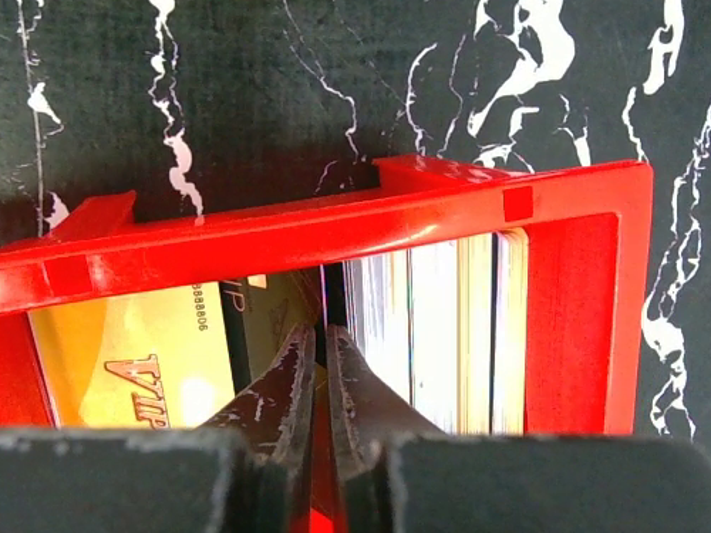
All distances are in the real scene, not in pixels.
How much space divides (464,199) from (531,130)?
3.89 inches

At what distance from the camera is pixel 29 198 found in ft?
0.524

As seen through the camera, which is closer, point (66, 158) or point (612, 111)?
point (66, 158)

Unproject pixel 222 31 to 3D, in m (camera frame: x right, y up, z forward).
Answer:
(-0.040, 0.070, 0.165)

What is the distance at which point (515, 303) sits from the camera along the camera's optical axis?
0.167 meters

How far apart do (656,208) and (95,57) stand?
212mm

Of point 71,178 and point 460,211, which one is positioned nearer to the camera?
point 460,211

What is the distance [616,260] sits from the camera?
144 mm

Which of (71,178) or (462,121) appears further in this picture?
(462,121)

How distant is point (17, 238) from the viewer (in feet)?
0.529

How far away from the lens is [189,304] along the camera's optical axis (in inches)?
6.61

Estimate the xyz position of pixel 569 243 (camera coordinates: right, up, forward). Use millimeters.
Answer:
(58, 6, 153)

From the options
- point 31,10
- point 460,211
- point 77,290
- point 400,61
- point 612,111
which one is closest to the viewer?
point 77,290

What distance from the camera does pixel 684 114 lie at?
222 mm

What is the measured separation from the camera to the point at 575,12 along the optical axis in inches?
7.77

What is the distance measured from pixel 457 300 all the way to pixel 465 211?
1.69 inches

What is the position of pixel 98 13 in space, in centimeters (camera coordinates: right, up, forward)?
(-7.3, 7.2, 15.3)

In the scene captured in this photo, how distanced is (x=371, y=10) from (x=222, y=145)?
0.064m

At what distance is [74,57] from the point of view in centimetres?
15.4

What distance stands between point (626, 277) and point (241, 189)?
11.5 cm

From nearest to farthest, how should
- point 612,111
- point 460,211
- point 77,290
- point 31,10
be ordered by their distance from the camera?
point 77,290
point 460,211
point 31,10
point 612,111

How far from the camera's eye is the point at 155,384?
0.173 metres

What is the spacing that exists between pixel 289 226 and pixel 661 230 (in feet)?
0.614
